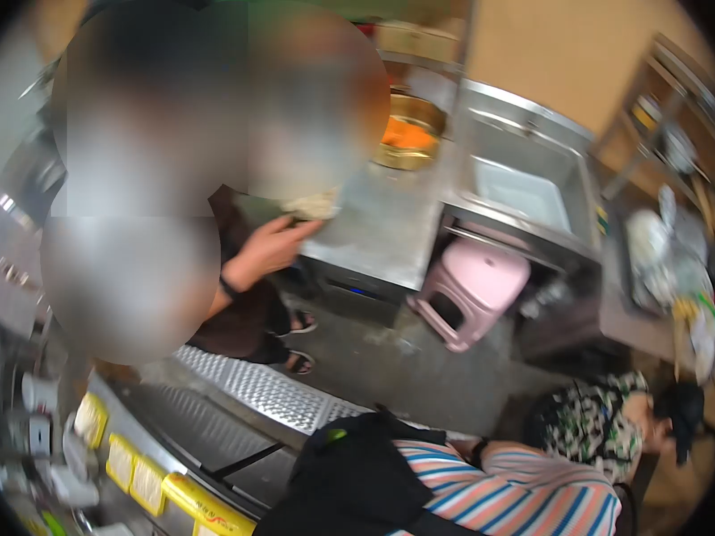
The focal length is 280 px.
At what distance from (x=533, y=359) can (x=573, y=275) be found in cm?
52.4

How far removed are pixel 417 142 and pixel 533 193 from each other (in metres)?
0.473

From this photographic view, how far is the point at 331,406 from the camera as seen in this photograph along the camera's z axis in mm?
1208

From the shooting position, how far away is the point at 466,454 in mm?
436

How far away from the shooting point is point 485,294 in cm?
89.7

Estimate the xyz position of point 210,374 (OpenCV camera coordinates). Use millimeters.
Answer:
(-814, 591, 1283)

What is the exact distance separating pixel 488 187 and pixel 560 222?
305 mm

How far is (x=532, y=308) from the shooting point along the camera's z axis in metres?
1.062

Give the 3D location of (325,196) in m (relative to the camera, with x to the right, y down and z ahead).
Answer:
(-0.073, -0.161, 0.607)

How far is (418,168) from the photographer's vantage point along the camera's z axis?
78.5 centimetres

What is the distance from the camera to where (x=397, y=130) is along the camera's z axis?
725 mm

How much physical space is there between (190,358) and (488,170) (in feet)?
5.732

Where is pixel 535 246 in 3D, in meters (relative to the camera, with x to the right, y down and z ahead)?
(0.595, -0.072, 0.780)

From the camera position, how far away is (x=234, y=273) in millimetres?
415

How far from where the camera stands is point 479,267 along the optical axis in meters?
0.900

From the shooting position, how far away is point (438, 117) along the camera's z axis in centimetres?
76.7

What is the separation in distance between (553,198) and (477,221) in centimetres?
37.3
